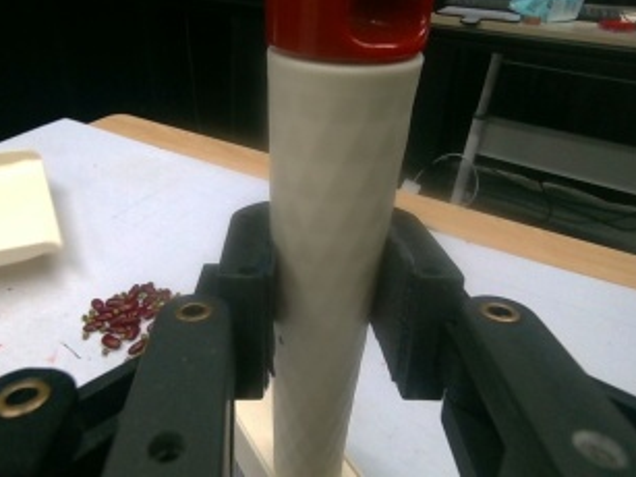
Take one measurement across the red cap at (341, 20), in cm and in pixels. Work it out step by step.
Real size: about 2.4 cm
Edges: (268, 20), (427, 20)
Size in pixels = 427 - 268 = 159 px
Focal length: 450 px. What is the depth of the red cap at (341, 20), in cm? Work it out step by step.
Distance = focal length * real size / size in pixels = 450 * 2.4 / 159 = 6.8 cm
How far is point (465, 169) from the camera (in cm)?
157.9
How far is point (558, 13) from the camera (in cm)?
106.9
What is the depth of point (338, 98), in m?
0.07
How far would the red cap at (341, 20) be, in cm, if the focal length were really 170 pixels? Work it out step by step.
Distance = focal length * real size / size in pixels = 170 * 2.4 / 159 = 2.6 cm
